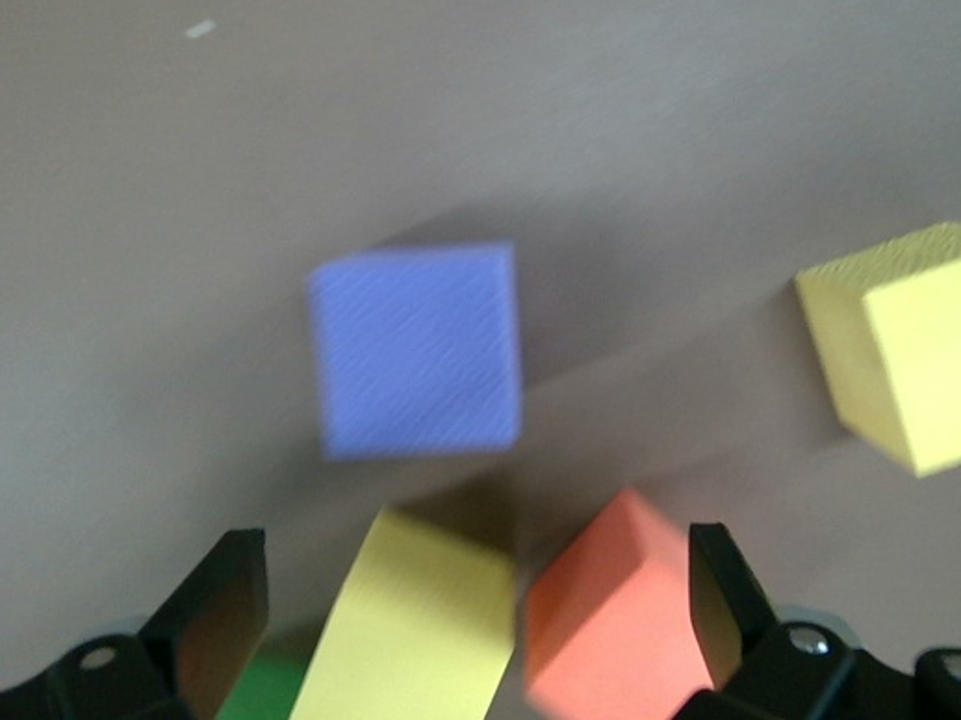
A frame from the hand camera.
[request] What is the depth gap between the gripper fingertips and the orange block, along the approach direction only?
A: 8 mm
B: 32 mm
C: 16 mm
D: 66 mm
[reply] D
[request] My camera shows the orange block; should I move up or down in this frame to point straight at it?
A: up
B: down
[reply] B
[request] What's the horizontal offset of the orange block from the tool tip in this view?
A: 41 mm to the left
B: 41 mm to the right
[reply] B
